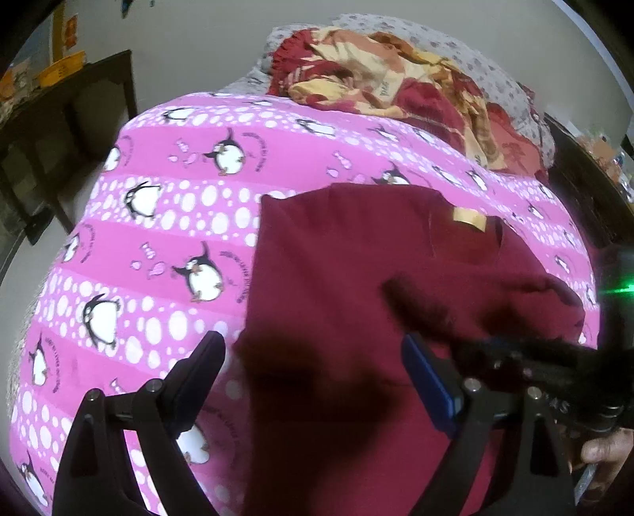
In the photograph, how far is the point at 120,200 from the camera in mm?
218

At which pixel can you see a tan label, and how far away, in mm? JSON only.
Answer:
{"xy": [469, 219], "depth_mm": 228}

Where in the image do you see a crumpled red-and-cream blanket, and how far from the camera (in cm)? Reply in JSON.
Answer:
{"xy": [396, 79], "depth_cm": 50.0}

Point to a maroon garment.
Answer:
(349, 285)

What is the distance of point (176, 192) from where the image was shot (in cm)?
23.1

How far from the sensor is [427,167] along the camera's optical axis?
28.0cm

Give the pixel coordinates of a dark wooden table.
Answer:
[71, 119]

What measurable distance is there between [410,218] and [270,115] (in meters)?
0.204

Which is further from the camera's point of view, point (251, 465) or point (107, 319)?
point (107, 319)

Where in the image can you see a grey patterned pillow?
[495,68]

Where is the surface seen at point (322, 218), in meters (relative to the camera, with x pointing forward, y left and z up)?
(0.231, -0.009, 0.046)

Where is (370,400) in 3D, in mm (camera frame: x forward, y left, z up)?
(157, -42, -99)

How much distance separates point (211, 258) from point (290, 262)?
0.256 feet

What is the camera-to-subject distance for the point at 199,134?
0.239 meters

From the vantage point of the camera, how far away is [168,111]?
0.804 feet

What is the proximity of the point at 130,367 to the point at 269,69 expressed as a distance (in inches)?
36.42

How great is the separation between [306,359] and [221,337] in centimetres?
7.4

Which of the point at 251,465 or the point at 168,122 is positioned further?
the point at 168,122

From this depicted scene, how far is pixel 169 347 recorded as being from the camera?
0.167 meters

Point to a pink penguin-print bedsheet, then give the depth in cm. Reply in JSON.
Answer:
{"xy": [166, 222], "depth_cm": 22.0}

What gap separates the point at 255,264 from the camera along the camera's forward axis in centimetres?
20.2

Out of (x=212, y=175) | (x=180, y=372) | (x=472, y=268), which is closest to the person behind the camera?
(x=180, y=372)

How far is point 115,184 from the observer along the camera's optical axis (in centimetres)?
22.4
